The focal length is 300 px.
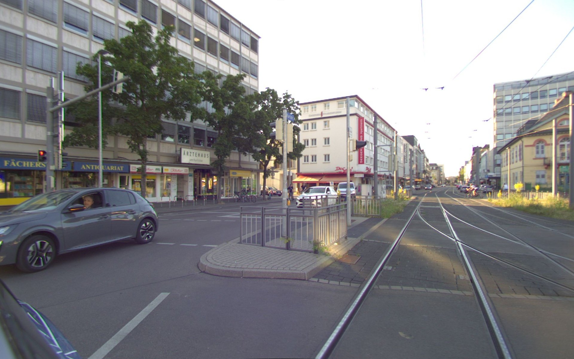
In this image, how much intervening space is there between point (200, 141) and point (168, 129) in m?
8.95

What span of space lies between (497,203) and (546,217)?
31.5ft

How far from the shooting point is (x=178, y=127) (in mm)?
26593

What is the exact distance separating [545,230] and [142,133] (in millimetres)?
20213

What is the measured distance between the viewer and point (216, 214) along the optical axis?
60.4 ft

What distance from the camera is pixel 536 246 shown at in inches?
295

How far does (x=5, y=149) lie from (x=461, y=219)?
2390 centimetres

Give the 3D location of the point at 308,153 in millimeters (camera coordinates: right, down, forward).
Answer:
(4605, -4389, 52913)

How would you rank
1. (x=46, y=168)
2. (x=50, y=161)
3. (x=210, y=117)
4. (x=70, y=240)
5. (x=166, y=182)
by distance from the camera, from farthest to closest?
(x=166, y=182) → (x=210, y=117) → (x=46, y=168) → (x=50, y=161) → (x=70, y=240)

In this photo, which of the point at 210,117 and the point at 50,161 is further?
the point at 210,117

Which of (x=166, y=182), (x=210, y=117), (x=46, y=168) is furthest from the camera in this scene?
(x=166, y=182)

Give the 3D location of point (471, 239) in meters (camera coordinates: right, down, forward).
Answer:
(5.37, 1.69, 8.50)

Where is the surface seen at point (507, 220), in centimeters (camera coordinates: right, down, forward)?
(1000, 182, 1325)

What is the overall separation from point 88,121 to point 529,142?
54.8m

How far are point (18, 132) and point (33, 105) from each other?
5.75 ft

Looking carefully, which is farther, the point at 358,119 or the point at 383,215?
the point at 358,119

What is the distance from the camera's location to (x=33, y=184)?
58.9ft

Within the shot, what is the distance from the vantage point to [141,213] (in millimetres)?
7377

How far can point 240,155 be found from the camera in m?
28.5

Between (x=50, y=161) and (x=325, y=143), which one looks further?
(x=325, y=143)

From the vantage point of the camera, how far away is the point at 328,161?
2030 inches

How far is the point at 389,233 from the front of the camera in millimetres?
9681

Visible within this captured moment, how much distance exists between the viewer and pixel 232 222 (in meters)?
13.0
